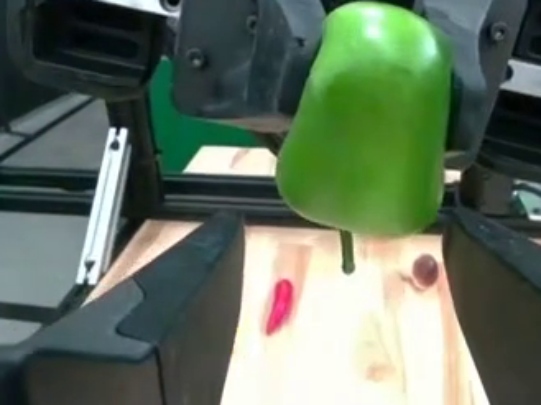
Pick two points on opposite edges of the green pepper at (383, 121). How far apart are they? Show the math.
Physical span ≈ 2.4 cm
Edges: (300, 102), (444, 135)
Span in the image = sqrt((444 - 300)^2 + (135 - 102)^2) = 148 px
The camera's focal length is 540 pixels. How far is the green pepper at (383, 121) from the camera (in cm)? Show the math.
Depth = focal length * physical span / span in the image = 540 * 2.4 / 148 = 8.8 cm
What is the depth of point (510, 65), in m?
0.158
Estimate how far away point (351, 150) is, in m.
0.087
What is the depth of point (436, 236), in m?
0.534
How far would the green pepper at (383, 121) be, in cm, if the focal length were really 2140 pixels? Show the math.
Depth = focal length * physical span / span in the image = 2140 * 2.4 / 148 = 34.7 cm
